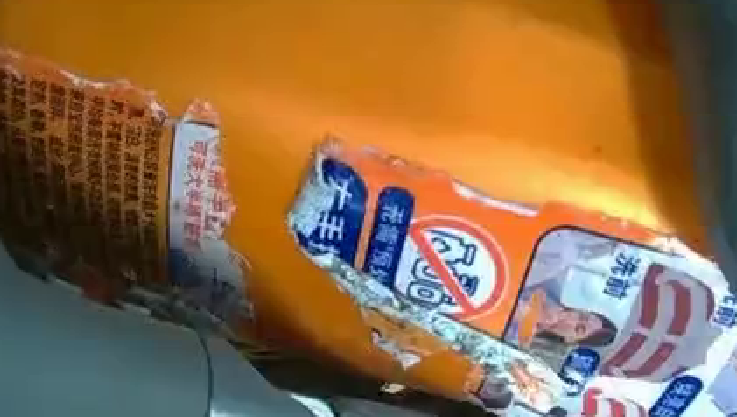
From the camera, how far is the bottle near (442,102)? It's roughly 8.5 cm from the lens.
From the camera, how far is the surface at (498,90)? It's roughly 8.4 cm from the lens.
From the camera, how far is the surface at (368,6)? It's roughly 8.7 cm from the lens.
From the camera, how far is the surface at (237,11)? It's roughly 8.9 cm from the lens.
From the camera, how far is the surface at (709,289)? It's roughly 8.3 cm from the lens.
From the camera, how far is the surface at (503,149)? It's roughly 8.4 cm from the lens.
